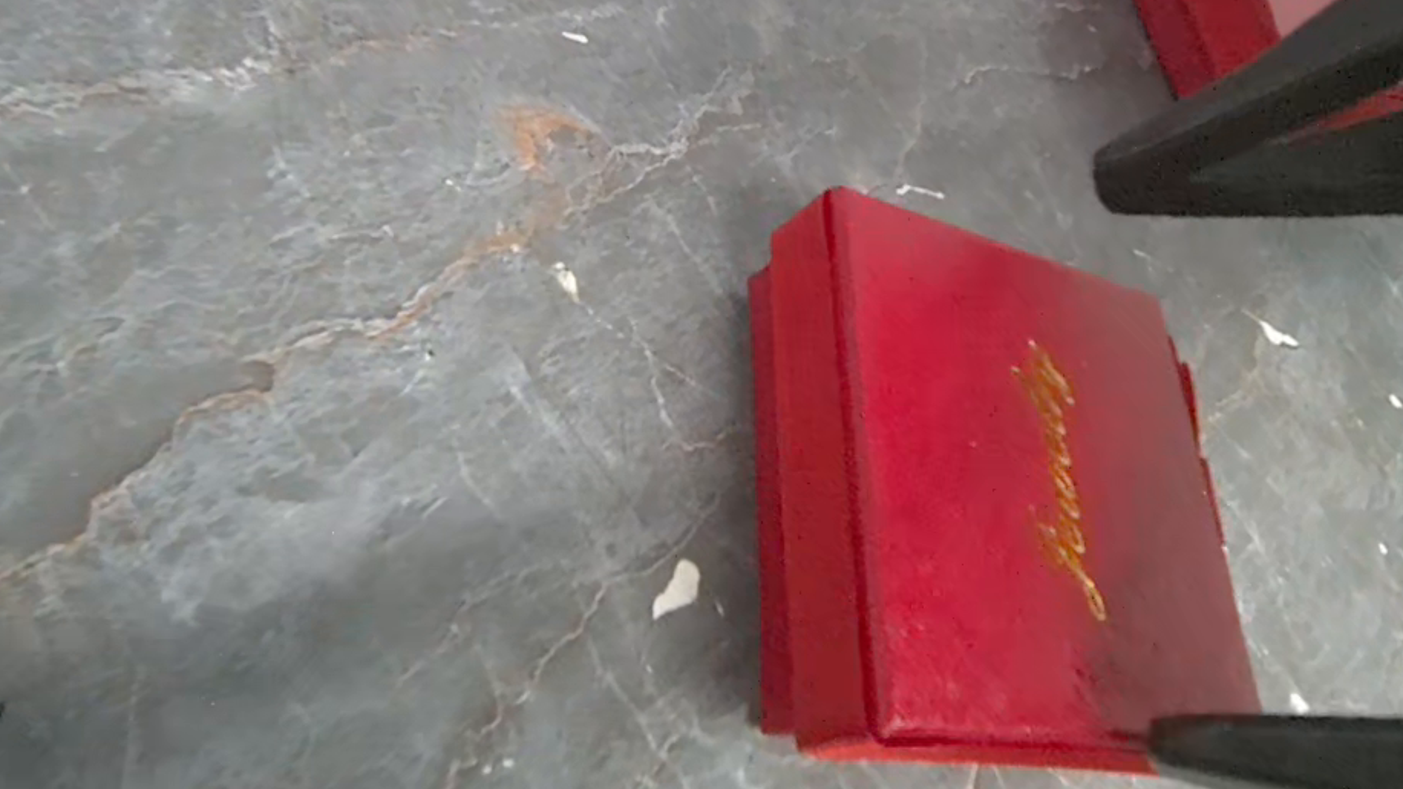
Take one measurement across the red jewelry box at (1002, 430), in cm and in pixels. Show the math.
Actual size ≈ 8.3 cm
Endpoints: (998, 244), (1011, 762)
Size in the image = sqrt((1011 - 998)^2 + (762 - 244)^2) = 518 px
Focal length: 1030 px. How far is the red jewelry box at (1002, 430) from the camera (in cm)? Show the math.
Distance = focal length * actual size / size in the image = 1030 * 8.3 / 518 = 16.5 cm
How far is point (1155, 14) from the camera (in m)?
0.333
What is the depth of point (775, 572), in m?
0.175
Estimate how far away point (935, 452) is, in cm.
16.4
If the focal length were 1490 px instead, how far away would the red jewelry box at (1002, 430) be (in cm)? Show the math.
Distance = focal length * actual size / size in the image = 1490 * 8.3 / 518 = 23.9 cm
